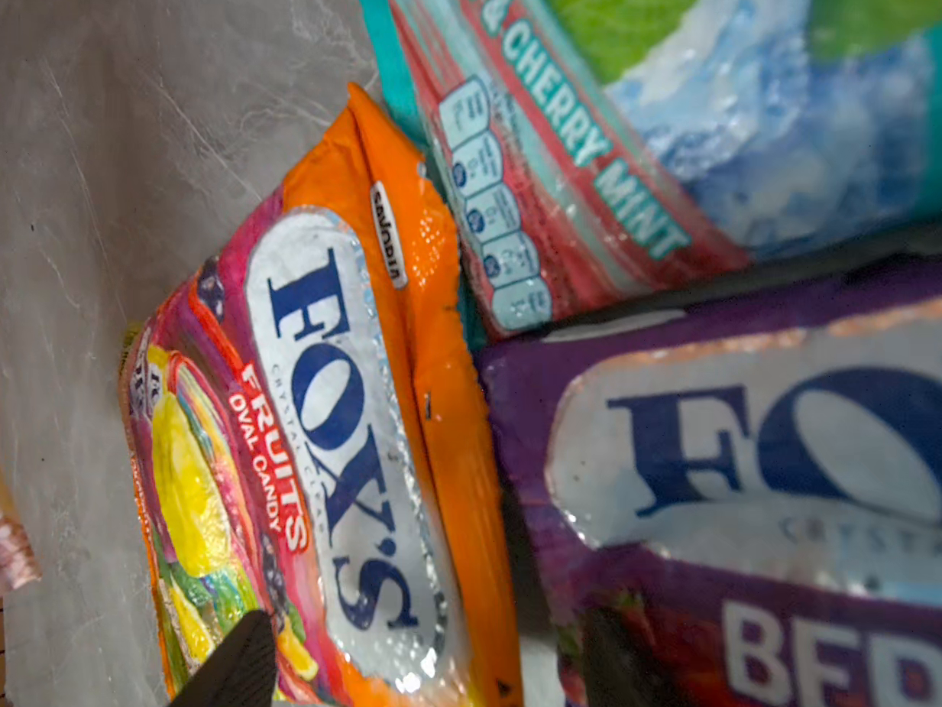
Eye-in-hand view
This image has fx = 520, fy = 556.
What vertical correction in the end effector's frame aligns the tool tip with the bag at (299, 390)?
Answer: 1.0 inches up
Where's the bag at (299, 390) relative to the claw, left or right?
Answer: Left
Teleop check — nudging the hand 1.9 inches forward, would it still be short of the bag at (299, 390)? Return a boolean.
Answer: False
